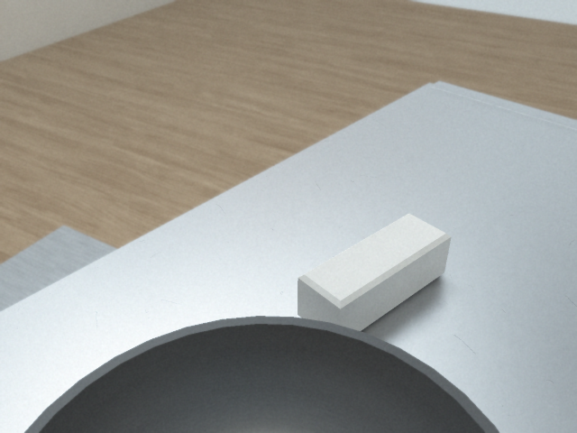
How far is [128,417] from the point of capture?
0.144 meters

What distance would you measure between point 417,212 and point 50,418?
0.163 metres

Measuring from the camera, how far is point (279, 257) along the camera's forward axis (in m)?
0.220

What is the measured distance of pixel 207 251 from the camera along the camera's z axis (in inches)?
8.80

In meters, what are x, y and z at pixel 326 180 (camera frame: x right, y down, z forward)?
(0.017, -0.016, 0.266)

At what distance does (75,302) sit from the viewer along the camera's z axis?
20.0cm

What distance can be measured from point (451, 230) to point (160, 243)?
0.115 m

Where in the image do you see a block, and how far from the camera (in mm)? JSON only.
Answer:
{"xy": [374, 274], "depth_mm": 183}

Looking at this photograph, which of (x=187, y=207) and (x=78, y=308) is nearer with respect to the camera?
(x=78, y=308)

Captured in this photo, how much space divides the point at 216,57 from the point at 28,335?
11.573ft

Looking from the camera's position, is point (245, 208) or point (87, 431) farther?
point (245, 208)

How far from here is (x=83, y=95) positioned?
3081 millimetres

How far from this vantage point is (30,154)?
2.545m

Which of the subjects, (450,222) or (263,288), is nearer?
(263,288)

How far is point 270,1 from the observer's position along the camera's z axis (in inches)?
181.09

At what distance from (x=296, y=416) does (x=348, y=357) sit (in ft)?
0.067

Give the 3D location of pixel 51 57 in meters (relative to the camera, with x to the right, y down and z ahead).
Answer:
(-1.439, -0.968, 3.562)

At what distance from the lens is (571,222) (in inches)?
9.38
